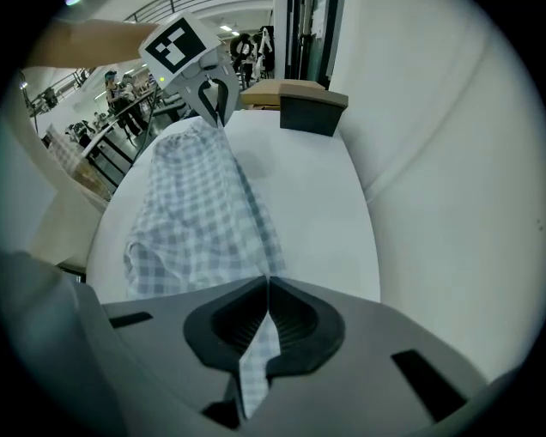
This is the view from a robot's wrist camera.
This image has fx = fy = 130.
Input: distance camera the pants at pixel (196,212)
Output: 17.7 cm
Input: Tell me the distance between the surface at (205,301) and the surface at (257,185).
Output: 18.2 cm
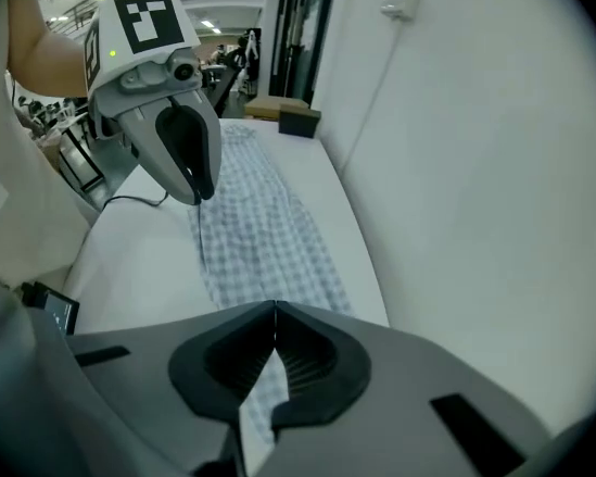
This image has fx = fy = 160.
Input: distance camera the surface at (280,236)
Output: 30.4 cm
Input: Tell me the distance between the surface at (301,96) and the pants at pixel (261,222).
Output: 175.4 cm
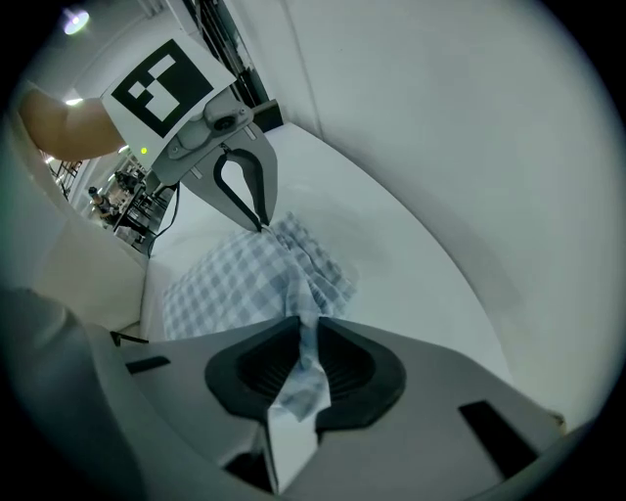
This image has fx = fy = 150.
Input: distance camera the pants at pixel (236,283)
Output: 17.6 cm
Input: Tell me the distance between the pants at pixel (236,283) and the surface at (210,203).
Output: 10.3 cm
